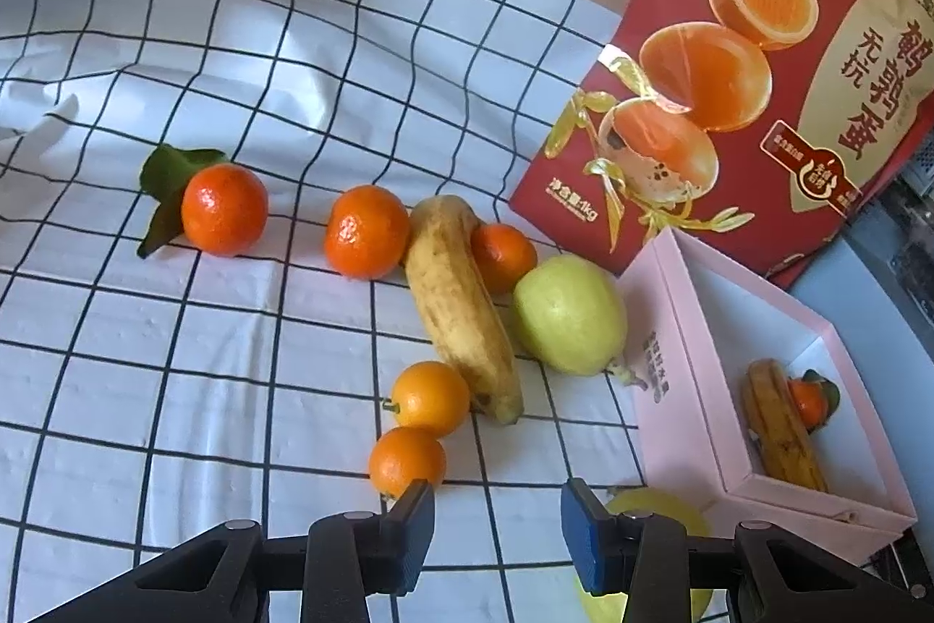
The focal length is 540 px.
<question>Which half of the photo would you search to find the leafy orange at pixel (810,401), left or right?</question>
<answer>right</answer>
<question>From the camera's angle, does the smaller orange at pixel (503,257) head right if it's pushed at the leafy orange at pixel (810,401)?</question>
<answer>yes</answer>
